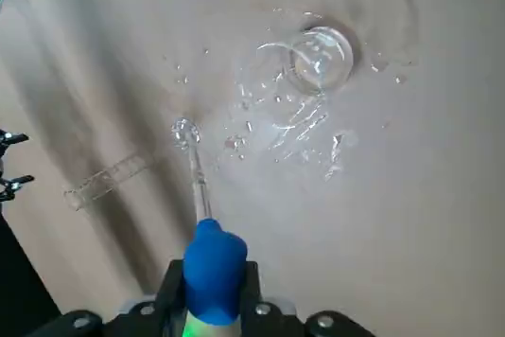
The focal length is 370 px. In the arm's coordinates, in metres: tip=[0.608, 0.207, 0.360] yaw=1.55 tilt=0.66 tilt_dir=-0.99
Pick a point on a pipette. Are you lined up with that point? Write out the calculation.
Pipette: pixel (202, 233)
Spot straight below the gripper: (395, 77)
Offset right in the image ≈ -0.006 m
Offset up in the image ≈ 0.020 m (as if seen from straight overhead; perspective puts the point's pixel below the landing spot)
Image right, in the arm's axes = (cos(yaw), sin(yaw)) = (cos(1.55), sin(1.55)) = (0.021, 1.000)
Image up, in the arm's axes = (-sin(yaw), cos(yaw)) = (-1.000, 0.021)
Move = offset right · image right + offset up · image up = -0.006 · (0.021, 1.000) + 0.020 · (-1.000, 0.021) = (-0.020, -0.006) m
New position = tip + move = (0.608, 0.207) + (-0.020, -0.006) = (0.588, 0.201) m
Distance to move = √((-0.020)² + (-0.006)²) = 0.021 m
Lined up (within 0.02 m)? 0.021 ≥ 0.02, so no
